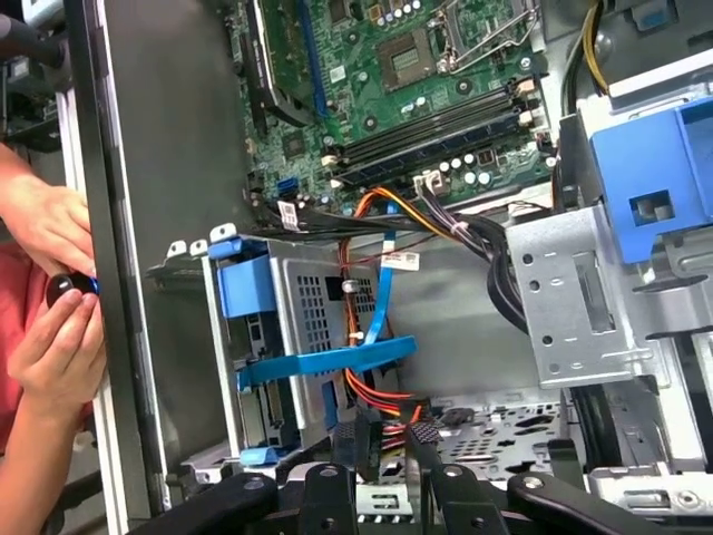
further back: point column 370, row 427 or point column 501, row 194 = point column 501, row 194
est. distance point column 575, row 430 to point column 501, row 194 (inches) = 6
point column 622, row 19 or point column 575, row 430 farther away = point column 622, row 19
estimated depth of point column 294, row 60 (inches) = 13
